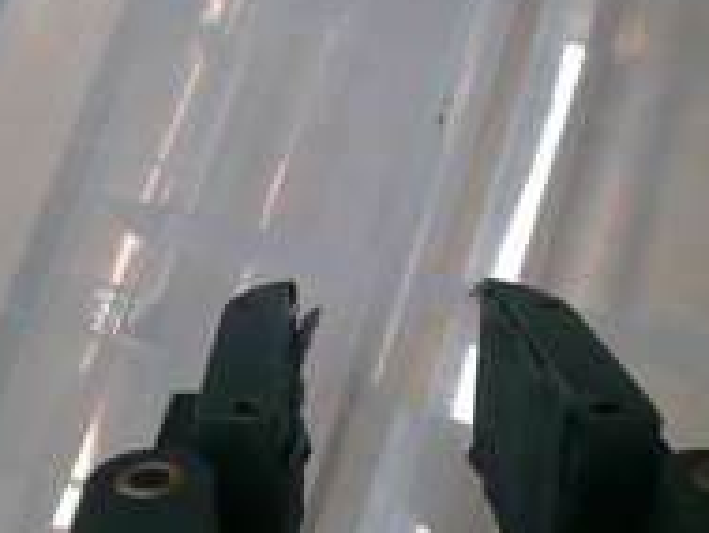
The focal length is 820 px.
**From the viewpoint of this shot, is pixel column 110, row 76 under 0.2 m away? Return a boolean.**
False

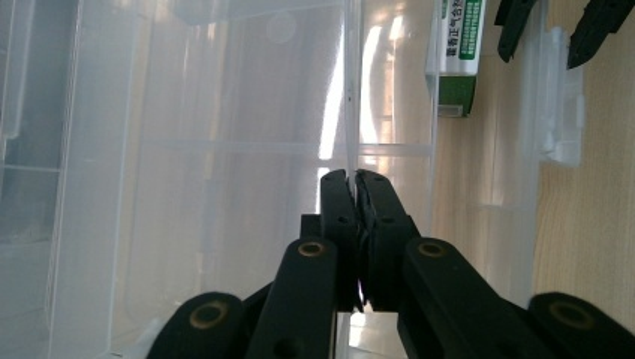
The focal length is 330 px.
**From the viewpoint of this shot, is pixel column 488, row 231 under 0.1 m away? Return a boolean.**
False

